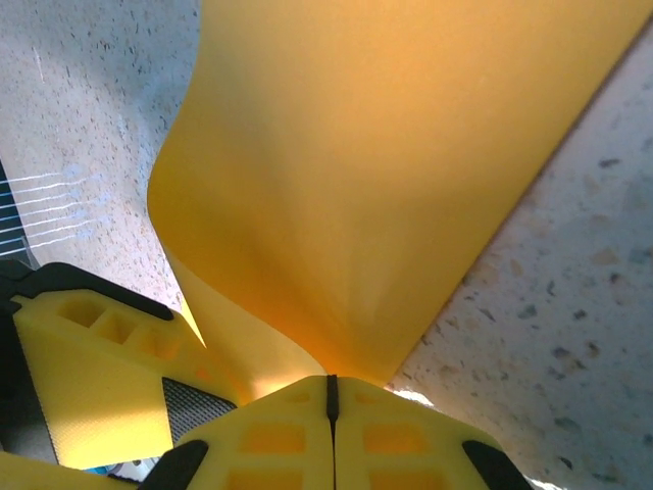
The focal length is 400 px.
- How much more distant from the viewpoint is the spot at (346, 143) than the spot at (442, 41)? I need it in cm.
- 2.1 centimeters.
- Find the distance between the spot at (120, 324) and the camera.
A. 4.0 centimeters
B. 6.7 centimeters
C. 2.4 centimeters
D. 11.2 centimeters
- D
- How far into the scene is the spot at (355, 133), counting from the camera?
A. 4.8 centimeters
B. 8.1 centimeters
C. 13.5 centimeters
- B
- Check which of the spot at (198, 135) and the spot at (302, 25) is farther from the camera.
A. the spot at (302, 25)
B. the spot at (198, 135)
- B
